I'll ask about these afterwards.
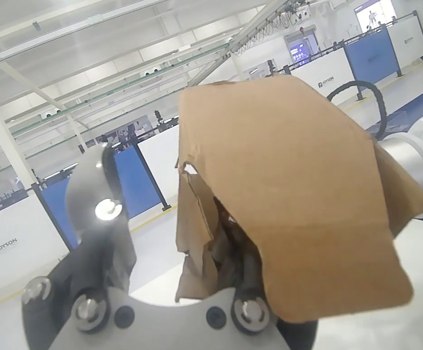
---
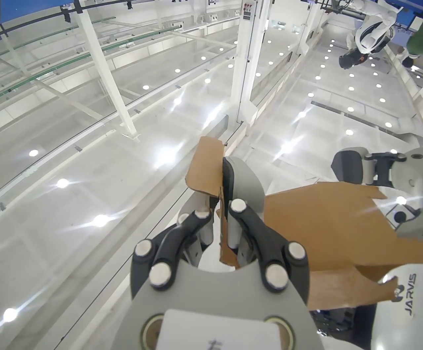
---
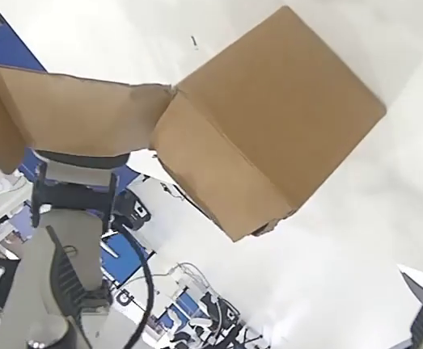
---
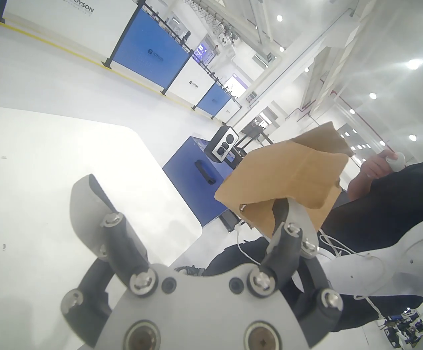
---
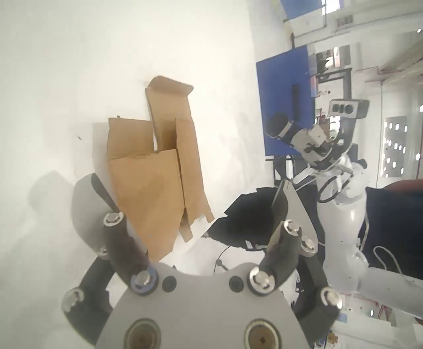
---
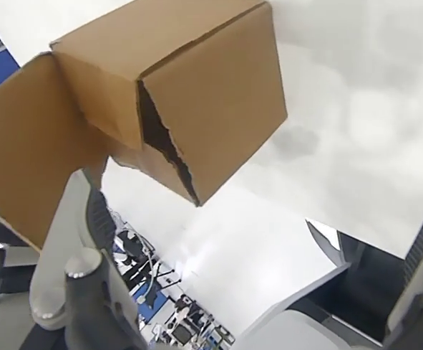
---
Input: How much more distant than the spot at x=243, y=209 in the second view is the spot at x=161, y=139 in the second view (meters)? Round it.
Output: Measured from the camera, the spot at x=161, y=139 in the second view sits behind the spot at x=243, y=209 in the second view by 4.6 metres.
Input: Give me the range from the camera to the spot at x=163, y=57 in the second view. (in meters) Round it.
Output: Seen from the camera, the spot at x=163, y=57 in the second view lies at a depth of 6.0 metres.
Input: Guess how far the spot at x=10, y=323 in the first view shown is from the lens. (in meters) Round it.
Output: From where the picture was taken, the spot at x=10, y=323 in the first view shown is about 1.9 metres away.
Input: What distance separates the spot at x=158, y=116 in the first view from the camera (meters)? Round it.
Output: Along the camera's viewing axis, the spot at x=158, y=116 in the first view is 5.3 metres out.
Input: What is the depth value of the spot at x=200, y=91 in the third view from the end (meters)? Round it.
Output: The spot at x=200, y=91 in the third view from the end is at a depth of 4.5 metres.
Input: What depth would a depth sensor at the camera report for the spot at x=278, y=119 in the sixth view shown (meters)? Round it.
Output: Looking through the camera, the spot at x=278, y=119 in the sixth view shown is about 0.2 metres away.
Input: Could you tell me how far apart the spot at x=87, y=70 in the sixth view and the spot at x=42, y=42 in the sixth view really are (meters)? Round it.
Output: Taking depth into account, the spot at x=87, y=70 in the sixth view and the spot at x=42, y=42 in the sixth view are 0.3 metres apart.
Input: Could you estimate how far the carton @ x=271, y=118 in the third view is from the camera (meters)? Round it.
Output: The distance from the camera to the carton @ x=271, y=118 in the third view is 0.2 metres.
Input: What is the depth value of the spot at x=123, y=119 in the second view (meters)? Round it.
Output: As far as I can tell, the spot at x=123, y=119 in the second view is 3.6 metres from the camera.
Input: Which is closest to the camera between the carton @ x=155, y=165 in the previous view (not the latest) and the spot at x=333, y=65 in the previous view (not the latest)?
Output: Between the spot at x=333, y=65 in the previous view (not the latest) and the carton @ x=155, y=165 in the previous view (not the latest), the nearer to the camera turns out to be the carton @ x=155, y=165 in the previous view (not the latest).
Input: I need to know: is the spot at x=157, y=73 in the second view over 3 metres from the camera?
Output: Yes.
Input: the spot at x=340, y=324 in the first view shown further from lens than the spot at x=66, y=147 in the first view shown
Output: No.
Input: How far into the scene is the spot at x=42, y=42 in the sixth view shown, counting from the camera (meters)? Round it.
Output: The picture puts the spot at x=42, y=42 in the sixth view shown at a depth of 0.4 metres.
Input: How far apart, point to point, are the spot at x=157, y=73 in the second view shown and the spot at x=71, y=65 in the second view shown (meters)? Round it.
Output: The actual distance between the spot at x=157, y=73 in the second view shown and the spot at x=71, y=65 in the second view shown is close to 2.6 metres.
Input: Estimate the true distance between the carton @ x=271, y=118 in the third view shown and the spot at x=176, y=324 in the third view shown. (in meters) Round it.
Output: distance from the carton @ x=271, y=118 in the third view shown to the spot at x=176, y=324 in the third view shown is roughly 4.4 metres
